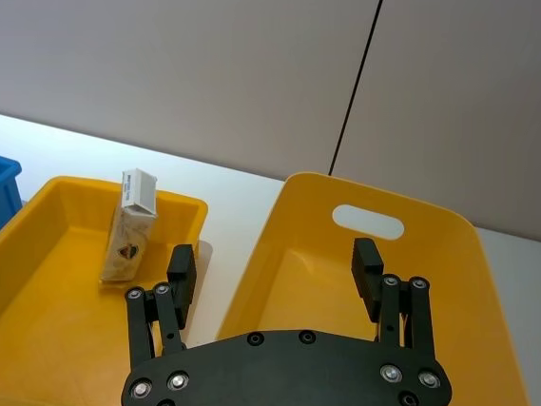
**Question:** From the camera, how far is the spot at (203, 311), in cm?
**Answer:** 39.3 cm

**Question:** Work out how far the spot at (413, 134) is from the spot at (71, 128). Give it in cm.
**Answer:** 53.0 cm

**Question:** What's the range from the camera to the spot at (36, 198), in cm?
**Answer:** 37.9 cm

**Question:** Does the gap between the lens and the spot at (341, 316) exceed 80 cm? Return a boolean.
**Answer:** False

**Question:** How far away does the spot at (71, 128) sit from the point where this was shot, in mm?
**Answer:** 603 mm

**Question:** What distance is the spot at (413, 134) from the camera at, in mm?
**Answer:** 504 mm

